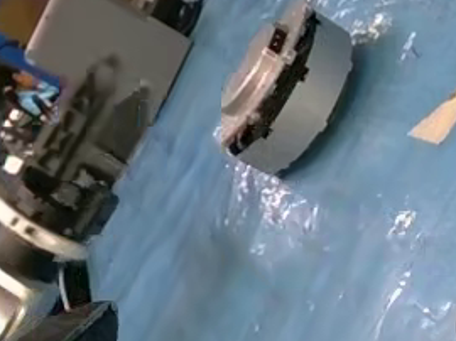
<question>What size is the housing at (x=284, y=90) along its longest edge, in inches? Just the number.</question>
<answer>3.4</answer>
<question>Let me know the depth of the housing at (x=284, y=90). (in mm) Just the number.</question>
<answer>340</answer>
